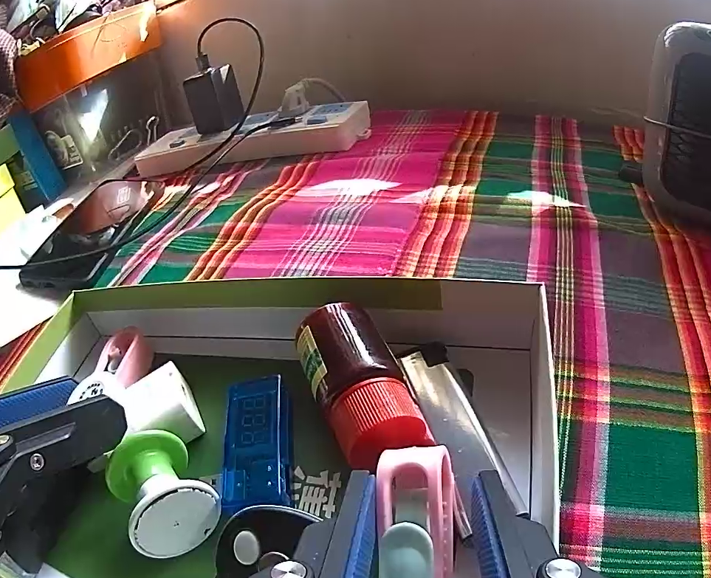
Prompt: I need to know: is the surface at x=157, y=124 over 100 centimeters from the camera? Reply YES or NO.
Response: NO.

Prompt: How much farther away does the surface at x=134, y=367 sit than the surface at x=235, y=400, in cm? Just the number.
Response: 3.0

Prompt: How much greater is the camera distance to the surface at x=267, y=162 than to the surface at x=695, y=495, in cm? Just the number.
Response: 28.7

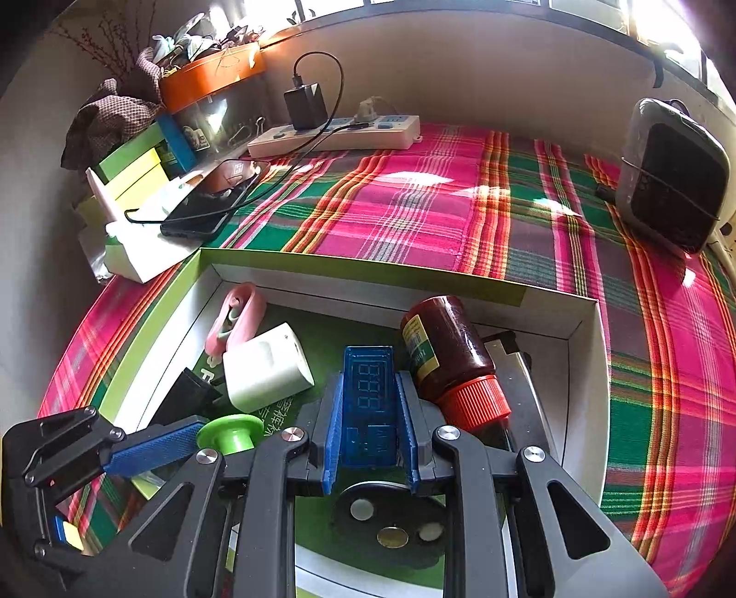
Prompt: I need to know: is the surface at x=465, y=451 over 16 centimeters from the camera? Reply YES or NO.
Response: NO.

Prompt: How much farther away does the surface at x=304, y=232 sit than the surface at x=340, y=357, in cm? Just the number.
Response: 7.2

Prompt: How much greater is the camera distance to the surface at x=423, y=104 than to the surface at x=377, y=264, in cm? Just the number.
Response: 23.0

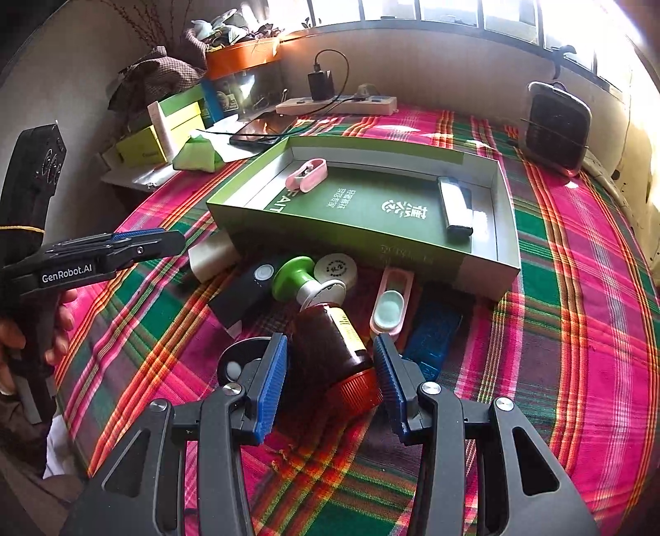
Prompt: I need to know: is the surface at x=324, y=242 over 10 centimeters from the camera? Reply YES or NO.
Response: YES.

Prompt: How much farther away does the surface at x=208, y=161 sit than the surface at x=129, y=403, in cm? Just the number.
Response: 18.3

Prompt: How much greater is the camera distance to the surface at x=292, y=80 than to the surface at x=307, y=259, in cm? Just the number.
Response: 41.1

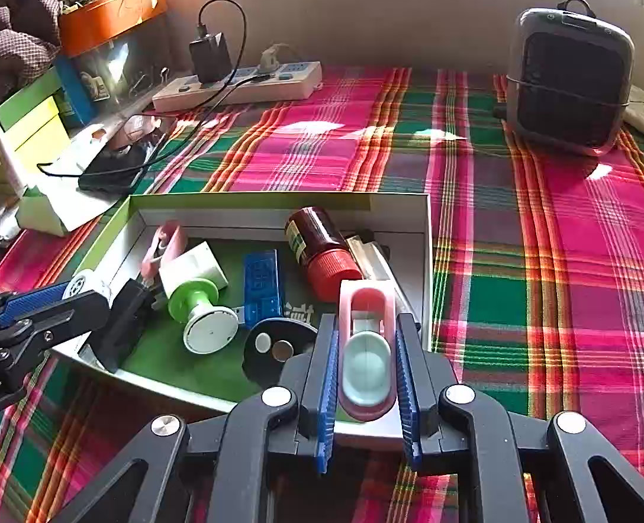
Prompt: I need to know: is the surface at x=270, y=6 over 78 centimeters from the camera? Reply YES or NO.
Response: NO.

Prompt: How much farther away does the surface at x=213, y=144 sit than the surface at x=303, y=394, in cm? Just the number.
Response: 29.4

